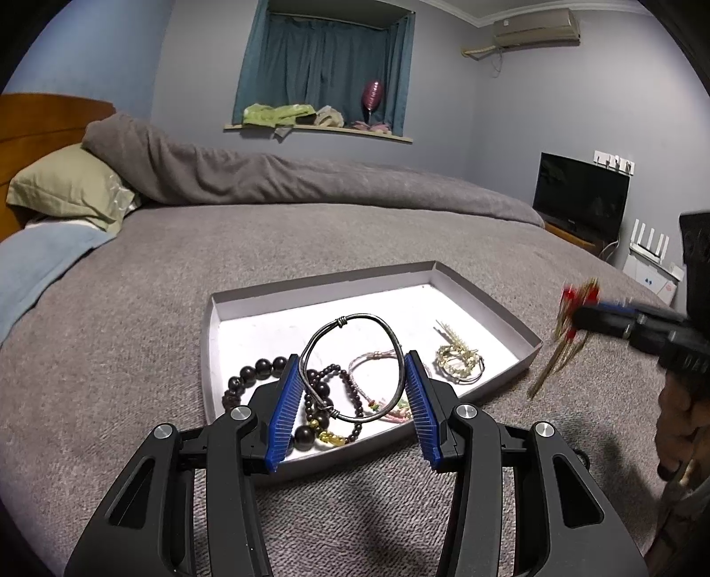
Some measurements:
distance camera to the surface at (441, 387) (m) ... 0.09
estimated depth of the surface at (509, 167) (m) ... 1.92
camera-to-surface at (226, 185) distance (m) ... 0.72
